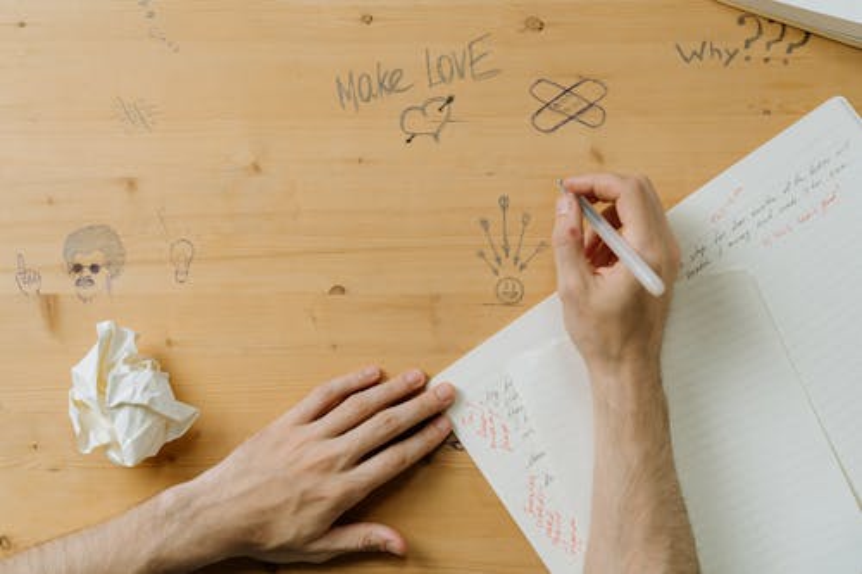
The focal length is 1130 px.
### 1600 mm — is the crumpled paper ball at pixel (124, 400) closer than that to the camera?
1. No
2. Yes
2. Yes

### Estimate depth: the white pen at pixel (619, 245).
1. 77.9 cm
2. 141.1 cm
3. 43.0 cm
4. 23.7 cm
1. 77.9 cm

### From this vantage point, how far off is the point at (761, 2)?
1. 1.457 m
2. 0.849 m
2. 0.849 m

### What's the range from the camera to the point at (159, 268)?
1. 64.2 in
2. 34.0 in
2. 34.0 in

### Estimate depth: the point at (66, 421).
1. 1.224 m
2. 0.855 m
2. 0.855 m

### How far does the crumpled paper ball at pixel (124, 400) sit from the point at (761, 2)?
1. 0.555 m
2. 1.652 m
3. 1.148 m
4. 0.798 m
1. 0.555 m

